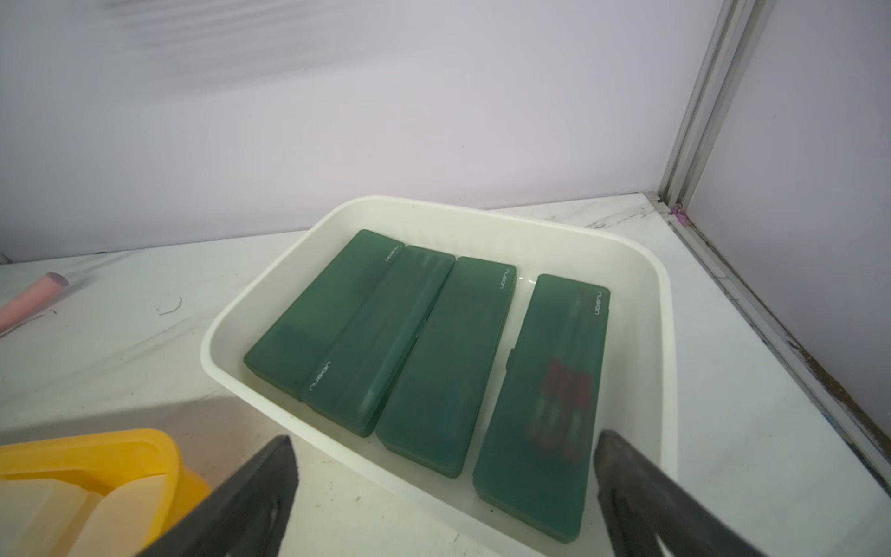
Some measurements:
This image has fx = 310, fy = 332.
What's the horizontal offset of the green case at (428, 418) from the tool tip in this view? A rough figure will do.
left 1 cm
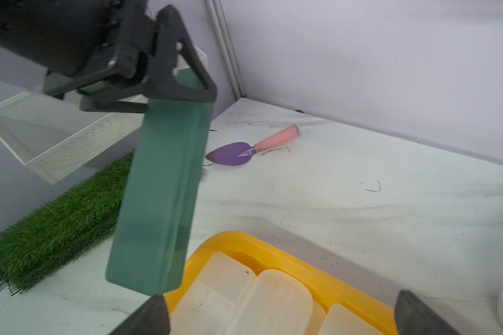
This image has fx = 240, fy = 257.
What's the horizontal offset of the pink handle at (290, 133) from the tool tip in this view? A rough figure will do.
right 2 cm
